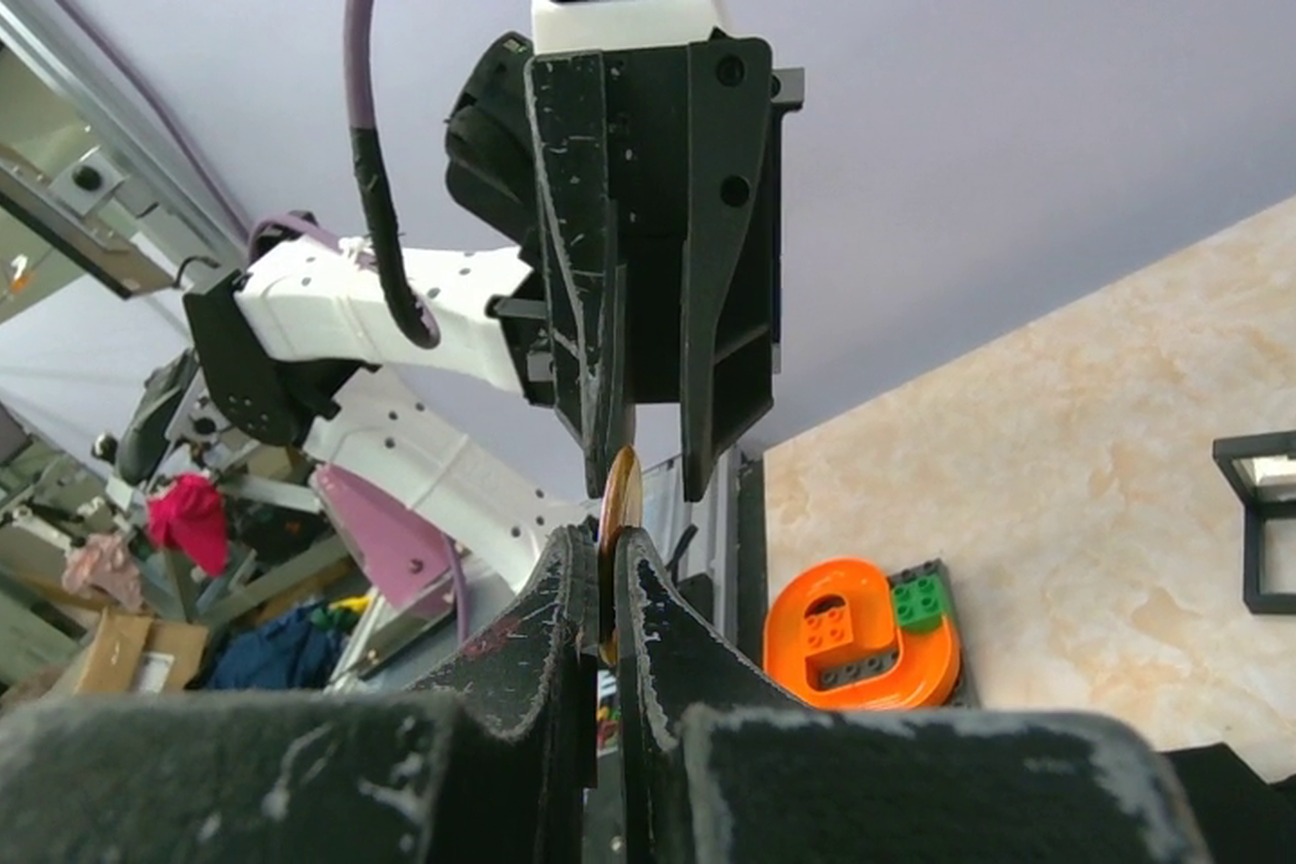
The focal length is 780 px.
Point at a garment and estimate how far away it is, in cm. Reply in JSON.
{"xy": [186, 512], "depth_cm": 261.8}
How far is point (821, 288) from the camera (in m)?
0.74
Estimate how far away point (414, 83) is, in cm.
67.4
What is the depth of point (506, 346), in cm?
36.9
